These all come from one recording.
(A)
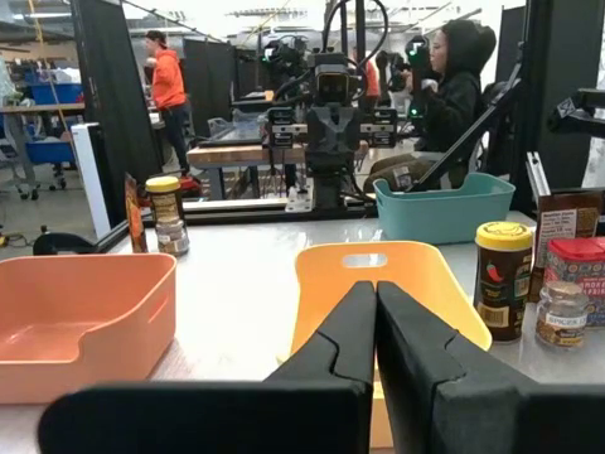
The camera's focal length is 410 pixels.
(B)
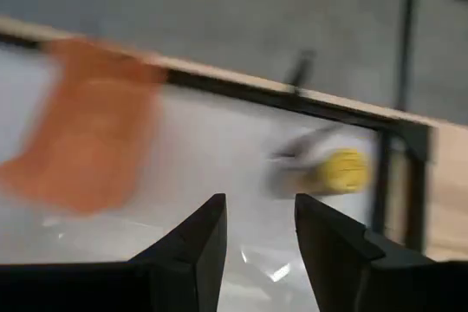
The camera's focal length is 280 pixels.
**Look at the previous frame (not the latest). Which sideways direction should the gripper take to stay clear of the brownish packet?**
Left

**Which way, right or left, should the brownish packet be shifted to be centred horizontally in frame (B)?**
Right

